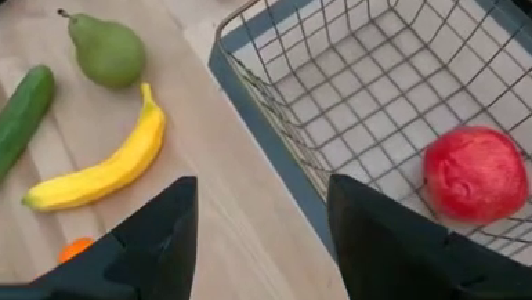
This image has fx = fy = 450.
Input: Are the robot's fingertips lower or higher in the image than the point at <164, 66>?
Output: Lower
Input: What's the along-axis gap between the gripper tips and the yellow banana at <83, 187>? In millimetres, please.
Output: 322 millimetres
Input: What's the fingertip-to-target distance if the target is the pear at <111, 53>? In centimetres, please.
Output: 40.7 centimetres
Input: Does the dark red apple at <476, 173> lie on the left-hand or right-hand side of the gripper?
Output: Right
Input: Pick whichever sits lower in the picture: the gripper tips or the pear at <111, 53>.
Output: The gripper tips
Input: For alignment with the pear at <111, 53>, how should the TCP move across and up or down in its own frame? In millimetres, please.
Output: Left: 128 millimetres; down: 51 millimetres
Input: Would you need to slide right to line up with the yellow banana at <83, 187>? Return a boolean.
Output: False
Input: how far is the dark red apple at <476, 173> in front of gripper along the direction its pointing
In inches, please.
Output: 8.6 inches
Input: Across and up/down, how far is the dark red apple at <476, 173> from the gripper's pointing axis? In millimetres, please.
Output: Right: 193 millimetres; down: 111 millimetres
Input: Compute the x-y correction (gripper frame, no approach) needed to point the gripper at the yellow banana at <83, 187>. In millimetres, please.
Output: Left: 155 millimetres; down: 182 millimetres
